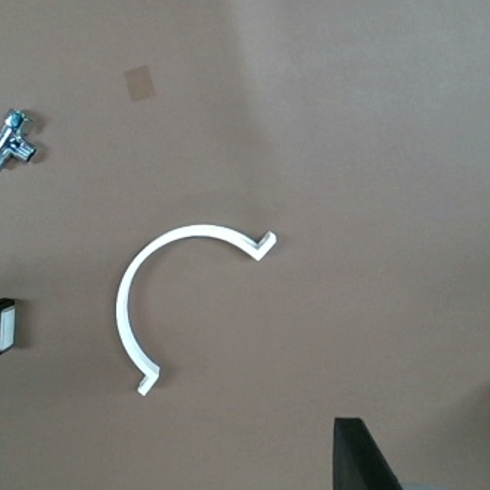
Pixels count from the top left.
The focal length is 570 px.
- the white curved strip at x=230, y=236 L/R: Right
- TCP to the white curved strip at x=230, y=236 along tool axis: 381 mm
